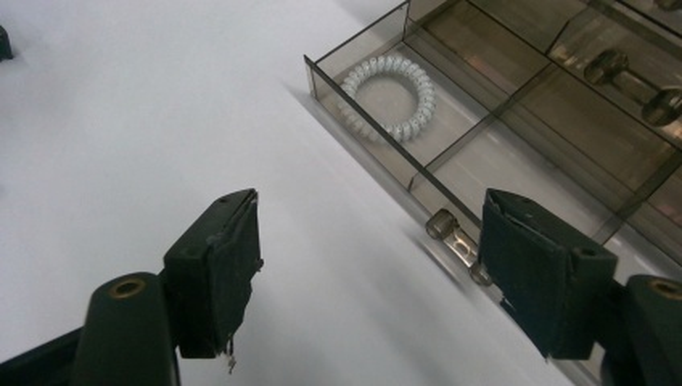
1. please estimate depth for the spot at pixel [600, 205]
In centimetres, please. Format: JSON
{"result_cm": 16.7}
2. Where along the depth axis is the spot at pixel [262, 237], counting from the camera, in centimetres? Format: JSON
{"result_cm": 16.6}
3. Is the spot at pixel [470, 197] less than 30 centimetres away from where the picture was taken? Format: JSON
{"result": true}
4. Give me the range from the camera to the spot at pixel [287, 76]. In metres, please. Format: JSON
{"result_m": 0.203}
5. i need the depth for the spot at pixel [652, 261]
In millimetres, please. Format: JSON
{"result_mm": 155}
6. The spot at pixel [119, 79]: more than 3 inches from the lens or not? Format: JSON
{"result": true}
